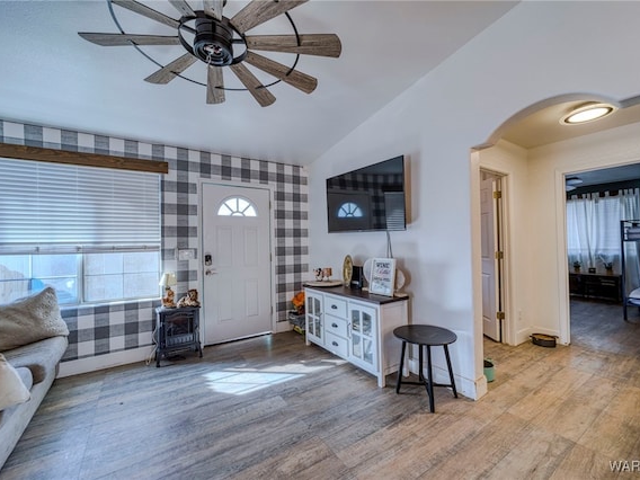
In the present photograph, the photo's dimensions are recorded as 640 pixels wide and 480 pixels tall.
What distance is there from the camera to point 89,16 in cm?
157

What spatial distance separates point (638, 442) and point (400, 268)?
181cm

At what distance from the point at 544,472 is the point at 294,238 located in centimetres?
330

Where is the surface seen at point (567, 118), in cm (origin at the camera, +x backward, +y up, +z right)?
(-271, 116, 237)

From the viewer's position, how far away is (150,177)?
3.07 metres

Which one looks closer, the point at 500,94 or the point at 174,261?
the point at 500,94

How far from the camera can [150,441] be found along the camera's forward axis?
175 cm

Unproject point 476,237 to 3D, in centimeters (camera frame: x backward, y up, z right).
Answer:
(-224, 2, 125)

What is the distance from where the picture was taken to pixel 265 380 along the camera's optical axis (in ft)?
8.31

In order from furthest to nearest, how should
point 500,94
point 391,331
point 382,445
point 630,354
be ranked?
point 630,354, point 391,331, point 500,94, point 382,445

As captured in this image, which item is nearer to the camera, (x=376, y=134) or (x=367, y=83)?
(x=367, y=83)

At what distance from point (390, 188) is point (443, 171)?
476 millimetres

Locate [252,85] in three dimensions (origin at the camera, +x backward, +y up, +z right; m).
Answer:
(-1.70, 0.96, -0.42)

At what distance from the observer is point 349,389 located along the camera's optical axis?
7.79ft

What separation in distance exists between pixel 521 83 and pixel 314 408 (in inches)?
109

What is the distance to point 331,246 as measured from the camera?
3792 mm

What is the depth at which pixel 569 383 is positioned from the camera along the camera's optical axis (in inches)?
95.2

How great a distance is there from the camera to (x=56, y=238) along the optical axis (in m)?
2.60

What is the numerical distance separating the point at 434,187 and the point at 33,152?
3697mm

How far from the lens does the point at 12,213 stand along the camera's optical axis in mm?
2422

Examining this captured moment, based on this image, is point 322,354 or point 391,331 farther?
point 322,354

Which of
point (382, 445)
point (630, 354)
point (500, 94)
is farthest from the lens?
point (630, 354)

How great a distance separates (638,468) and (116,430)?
314cm
